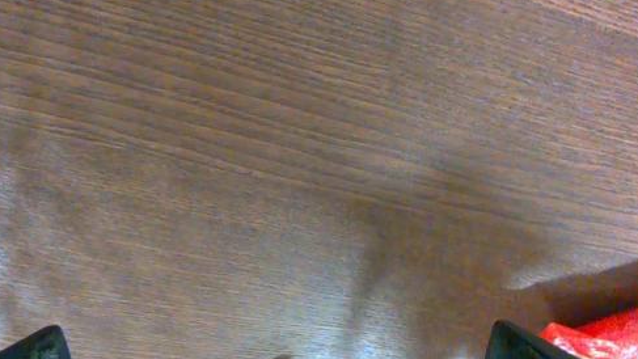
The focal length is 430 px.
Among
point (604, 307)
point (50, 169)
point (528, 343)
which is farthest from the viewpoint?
point (604, 307)

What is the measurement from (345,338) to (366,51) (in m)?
0.147

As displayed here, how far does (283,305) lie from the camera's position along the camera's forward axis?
0.217 m

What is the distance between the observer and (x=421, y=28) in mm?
197

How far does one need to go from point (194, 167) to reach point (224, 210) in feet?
0.082

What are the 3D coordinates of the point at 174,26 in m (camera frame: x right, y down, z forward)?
(-0.061, -0.064, 0.176)

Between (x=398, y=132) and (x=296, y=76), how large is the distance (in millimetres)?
55

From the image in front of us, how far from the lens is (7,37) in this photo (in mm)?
163

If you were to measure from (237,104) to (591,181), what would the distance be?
7.37 inches

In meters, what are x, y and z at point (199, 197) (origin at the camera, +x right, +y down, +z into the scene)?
(-0.056, 0.008, 0.195)

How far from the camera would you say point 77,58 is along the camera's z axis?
171mm

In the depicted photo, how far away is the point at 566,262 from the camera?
9.61 inches

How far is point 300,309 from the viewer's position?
219 millimetres

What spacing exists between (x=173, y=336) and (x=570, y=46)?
0.787ft

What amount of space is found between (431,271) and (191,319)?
12.7 cm

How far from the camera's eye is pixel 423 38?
0.652 ft

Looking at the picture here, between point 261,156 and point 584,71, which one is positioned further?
point 584,71

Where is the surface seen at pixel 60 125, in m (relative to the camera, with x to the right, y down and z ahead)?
(-0.112, -0.024, 0.175)

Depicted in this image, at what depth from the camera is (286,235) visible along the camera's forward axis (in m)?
0.208

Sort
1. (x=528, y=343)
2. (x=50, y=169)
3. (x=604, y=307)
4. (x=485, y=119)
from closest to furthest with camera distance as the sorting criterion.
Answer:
(x=528, y=343) → (x=50, y=169) → (x=485, y=119) → (x=604, y=307)

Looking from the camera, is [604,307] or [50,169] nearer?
[50,169]

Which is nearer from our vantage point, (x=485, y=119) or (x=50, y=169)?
(x=50, y=169)

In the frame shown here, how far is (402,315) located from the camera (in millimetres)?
232
